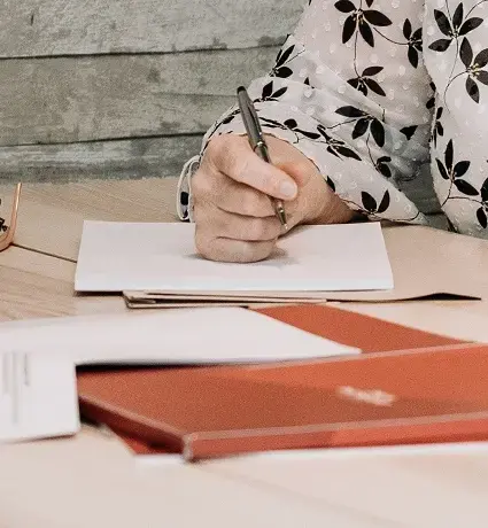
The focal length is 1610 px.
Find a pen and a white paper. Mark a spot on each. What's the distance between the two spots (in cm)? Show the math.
Pen: pixel (257, 141), depth ≈ 123.7 cm
White paper: pixel (192, 272), depth ≈ 117.0 cm
Difference across the image ≈ 11.2 cm
Depth difference = 123.7 − 117.0 = 6.7 cm
Total distance = √(difference across the image² + depth difference²) = √(11.2² + 6.7²) = 13.1 cm
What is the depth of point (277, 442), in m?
0.873
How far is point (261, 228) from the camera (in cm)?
121.9
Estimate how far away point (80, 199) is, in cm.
145.9
